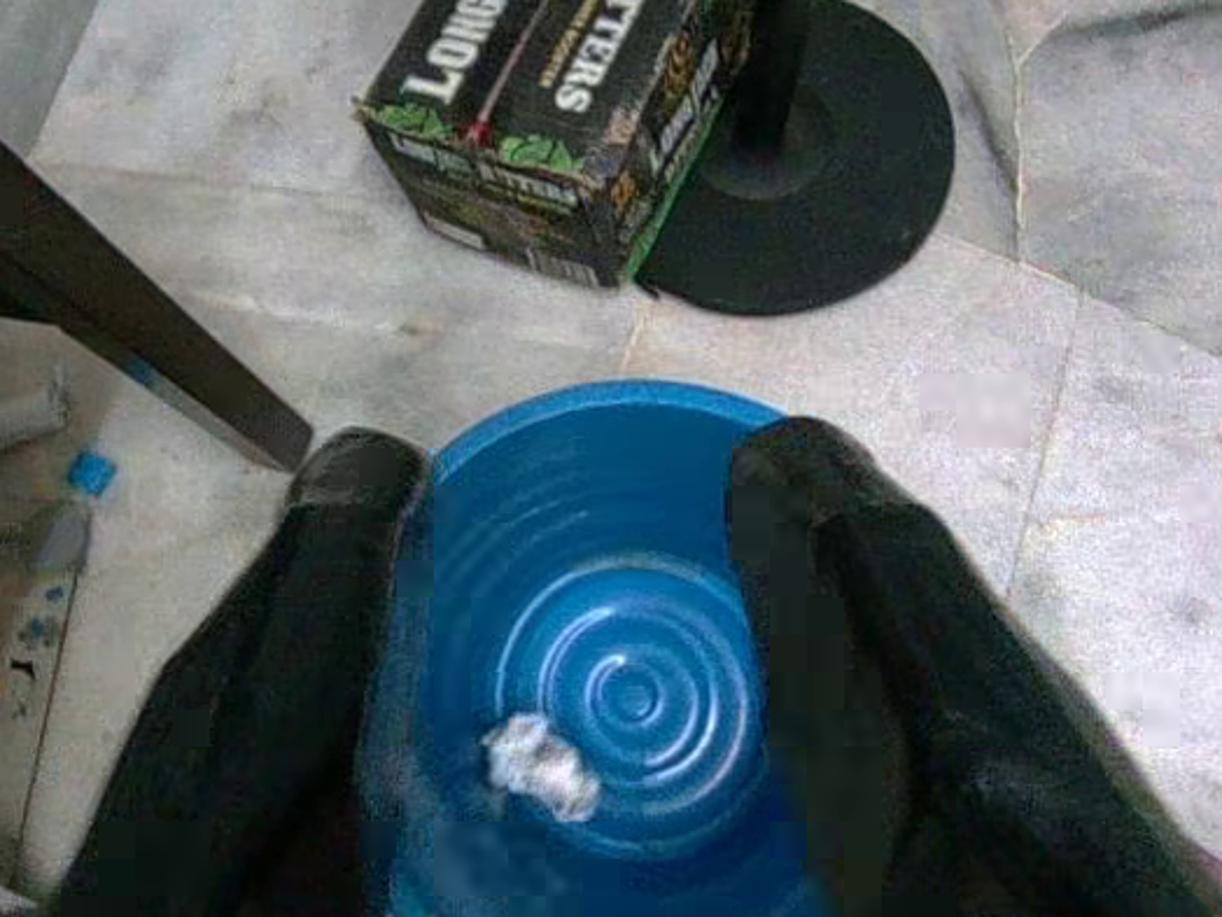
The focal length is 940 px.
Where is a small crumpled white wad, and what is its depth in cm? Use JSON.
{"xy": [539, 766], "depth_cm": 57.5}
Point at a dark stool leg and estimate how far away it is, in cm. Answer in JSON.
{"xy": [64, 295], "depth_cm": 41.4}
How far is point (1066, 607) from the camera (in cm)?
59.7
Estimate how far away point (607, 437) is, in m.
0.46
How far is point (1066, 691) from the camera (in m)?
0.06
